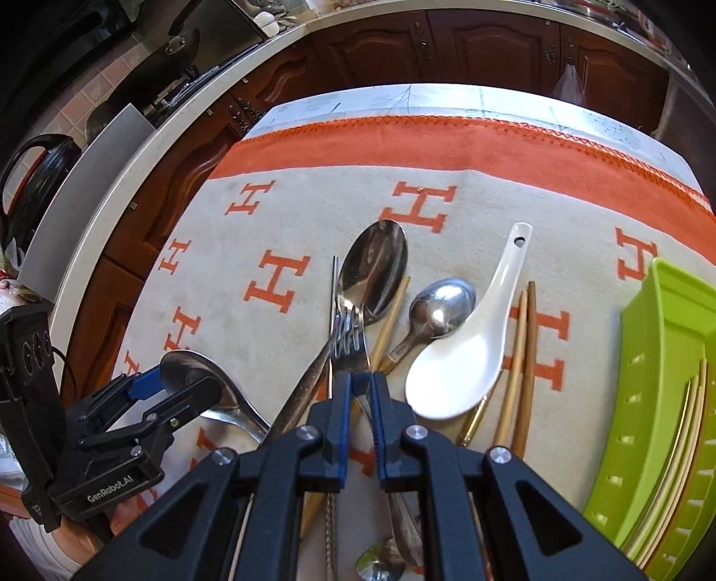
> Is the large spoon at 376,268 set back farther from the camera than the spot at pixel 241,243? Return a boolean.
false
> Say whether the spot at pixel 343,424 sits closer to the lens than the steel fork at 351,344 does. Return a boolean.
true
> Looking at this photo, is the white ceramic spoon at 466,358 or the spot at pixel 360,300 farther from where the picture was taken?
the spot at pixel 360,300
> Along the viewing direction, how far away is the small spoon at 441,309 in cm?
14.5 cm
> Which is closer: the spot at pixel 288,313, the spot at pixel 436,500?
the spot at pixel 436,500
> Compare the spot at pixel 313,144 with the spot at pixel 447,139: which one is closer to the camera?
the spot at pixel 447,139
